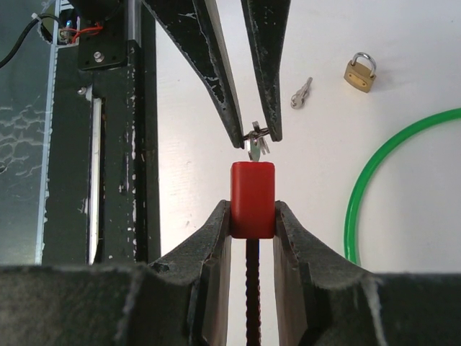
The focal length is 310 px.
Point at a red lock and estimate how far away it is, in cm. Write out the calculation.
Location: (253, 219)
Edge pixels: (252, 161), (252, 238)
Size in the image = 238 - 161 = 77 px
Actual size ~ 3.0 cm
Distance = focal length * actual size / size in the image = 310 * 3.0 / 77 = 12.1 cm
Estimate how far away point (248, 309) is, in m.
0.117
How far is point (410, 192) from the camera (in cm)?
35.4
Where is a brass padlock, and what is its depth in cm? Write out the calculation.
Location: (359, 76)
Edge pixels: (354, 87), (368, 54)
Size in the image = sqrt((368 - 354)**2 + (87 - 54)**2) = 36 px
Actual size ~ 4.5 cm
Distance = focal length * actual size / size in the image = 310 * 4.5 / 36 = 38.8 cm
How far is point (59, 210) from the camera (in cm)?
38.7
